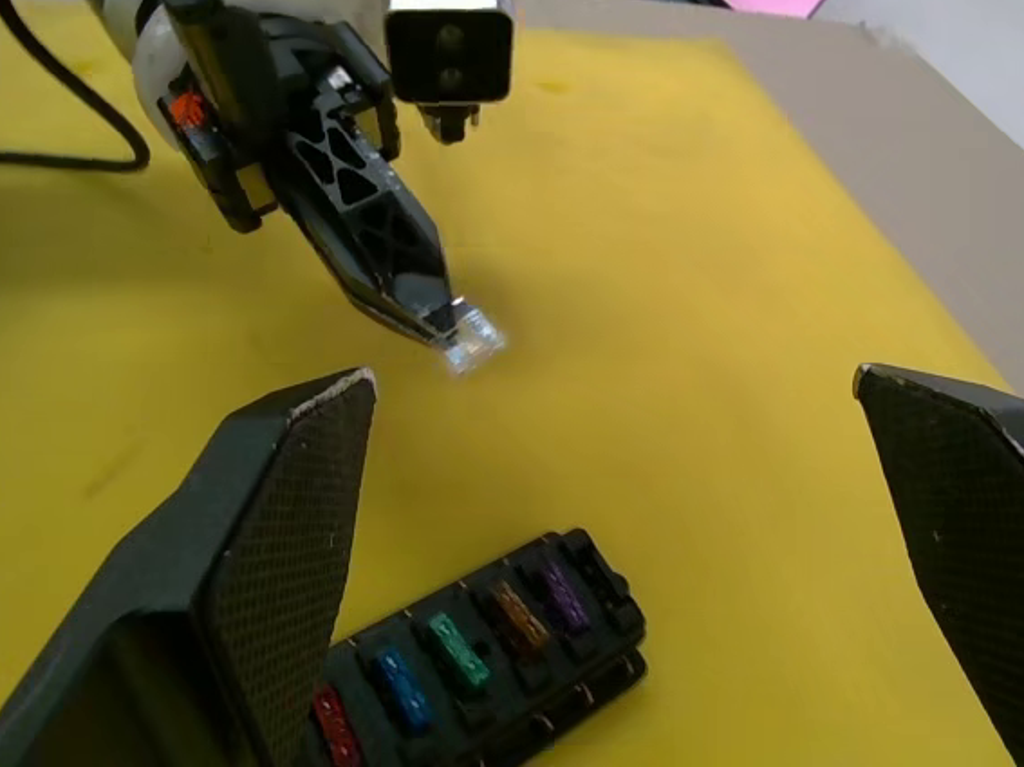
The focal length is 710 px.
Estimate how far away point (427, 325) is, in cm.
19.6
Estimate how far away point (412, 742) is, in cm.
16.8
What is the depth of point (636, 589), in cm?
23.1
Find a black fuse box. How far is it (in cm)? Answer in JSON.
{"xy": [492, 666], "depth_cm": 18.5}
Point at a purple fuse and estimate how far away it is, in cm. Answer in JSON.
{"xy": [564, 603], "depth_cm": 19.6}
